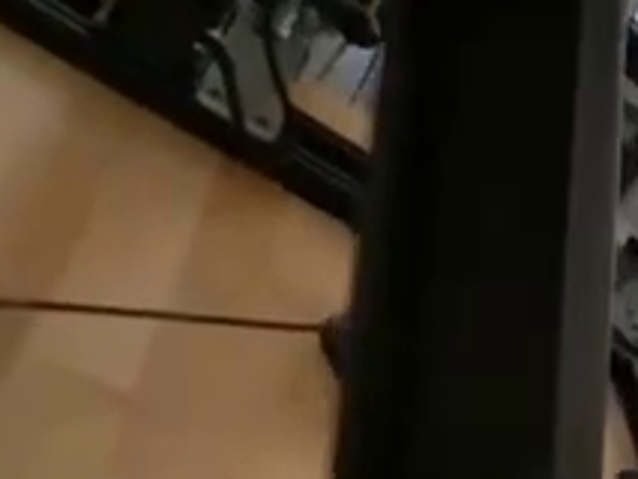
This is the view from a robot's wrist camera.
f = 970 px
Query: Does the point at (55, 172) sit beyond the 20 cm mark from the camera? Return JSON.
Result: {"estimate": true}
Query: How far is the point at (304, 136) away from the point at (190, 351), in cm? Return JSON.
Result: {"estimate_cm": 23.2}
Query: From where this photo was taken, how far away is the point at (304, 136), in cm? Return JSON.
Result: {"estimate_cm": 63.2}
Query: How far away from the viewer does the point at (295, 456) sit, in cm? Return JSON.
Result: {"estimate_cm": 41.6}
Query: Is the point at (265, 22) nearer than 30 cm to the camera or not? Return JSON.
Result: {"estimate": false}
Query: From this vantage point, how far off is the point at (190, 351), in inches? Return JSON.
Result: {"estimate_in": 17.1}
